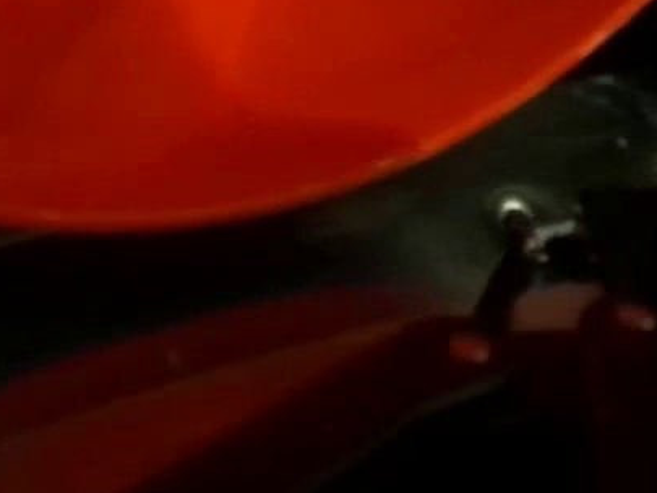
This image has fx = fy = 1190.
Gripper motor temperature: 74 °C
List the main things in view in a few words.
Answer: rounded red-orange object, dark surface, shiny metallic part
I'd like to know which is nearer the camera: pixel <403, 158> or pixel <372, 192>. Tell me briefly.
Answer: That would be pixel <403, 158>.
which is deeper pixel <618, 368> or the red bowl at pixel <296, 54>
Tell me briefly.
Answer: The red bowl at pixel <296, 54>, it's more distant.
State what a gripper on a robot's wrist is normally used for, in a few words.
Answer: grasping and moving objects
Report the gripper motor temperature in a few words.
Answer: 74 °C
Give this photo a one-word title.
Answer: Closeup
